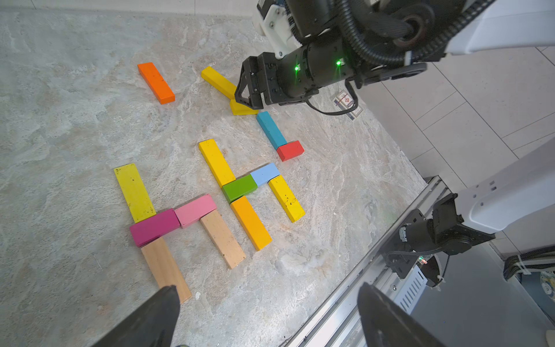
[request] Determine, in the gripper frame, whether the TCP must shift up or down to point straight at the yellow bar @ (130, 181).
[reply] Down.
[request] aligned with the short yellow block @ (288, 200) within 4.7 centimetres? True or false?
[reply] False.
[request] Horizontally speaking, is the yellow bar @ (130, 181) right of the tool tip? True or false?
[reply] False.
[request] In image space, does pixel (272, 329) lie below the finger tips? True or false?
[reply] True.
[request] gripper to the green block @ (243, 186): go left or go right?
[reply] Left.
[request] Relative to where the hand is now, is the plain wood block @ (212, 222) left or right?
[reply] Left.
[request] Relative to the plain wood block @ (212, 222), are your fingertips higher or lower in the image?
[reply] Lower.
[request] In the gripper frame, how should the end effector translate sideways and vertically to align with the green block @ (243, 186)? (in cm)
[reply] Left: 5 centimetres, down: 8 centimetres.
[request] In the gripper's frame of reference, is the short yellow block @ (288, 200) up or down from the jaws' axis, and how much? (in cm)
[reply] Down: 11 centimetres.
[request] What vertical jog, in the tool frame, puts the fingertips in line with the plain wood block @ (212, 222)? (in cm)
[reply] Down: 11 centimetres.
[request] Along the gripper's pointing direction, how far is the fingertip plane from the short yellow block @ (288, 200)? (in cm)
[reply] Roughly 26 centimetres.
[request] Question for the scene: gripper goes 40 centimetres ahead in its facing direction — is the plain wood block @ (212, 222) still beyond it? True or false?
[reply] False.
